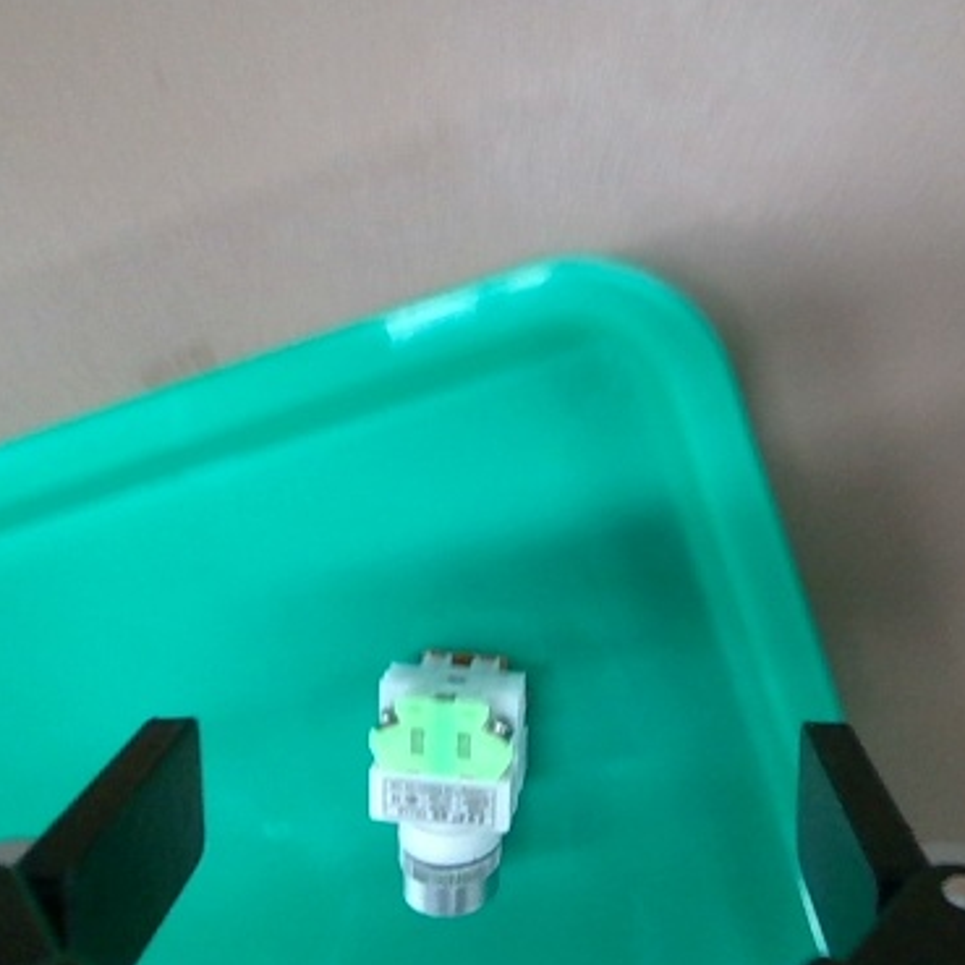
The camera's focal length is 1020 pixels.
> Does the green tray located at 90,560 lie on the left-hand or right-hand side of the gripper?
Left
> Along the gripper's forward direction, how far do the fingertips have left to the green tray located at 90,560?
Roughly 12.5 centimetres
